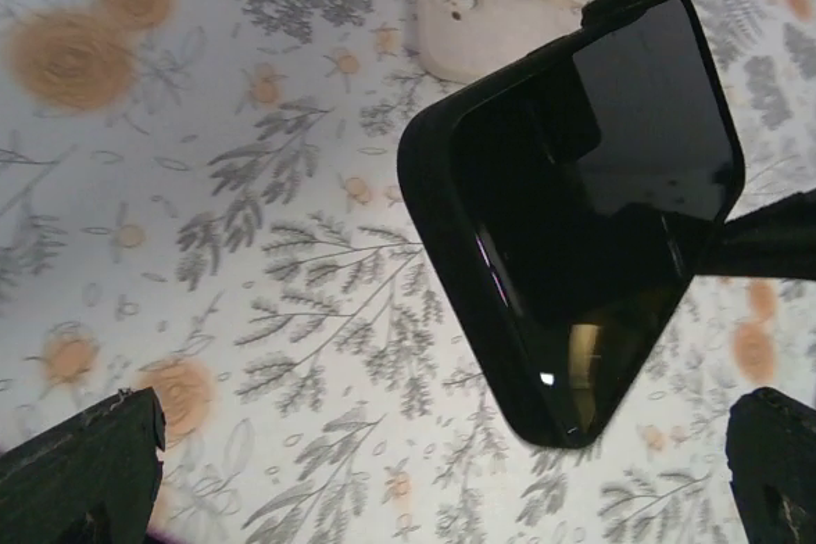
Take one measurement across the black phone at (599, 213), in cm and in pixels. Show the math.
True size ≈ 7.7 cm
Edges: (525, 57), (658, 338)
Apparent size = sqrt((658 - 525)^2 + (338 - 57)^2) = 311 px
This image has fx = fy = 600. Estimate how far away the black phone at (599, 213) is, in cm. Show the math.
Distance = focal length * true size / apparent size = 600 * 7.7 / 311 = 14.9 cm
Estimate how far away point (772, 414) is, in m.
0.082
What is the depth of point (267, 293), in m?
0.250
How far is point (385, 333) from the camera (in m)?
0.268
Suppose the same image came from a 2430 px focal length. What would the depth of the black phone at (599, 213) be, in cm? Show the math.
Distance = focal length * true size / apparent size = 2430 * 7.7 / 311 = 60.2 cm
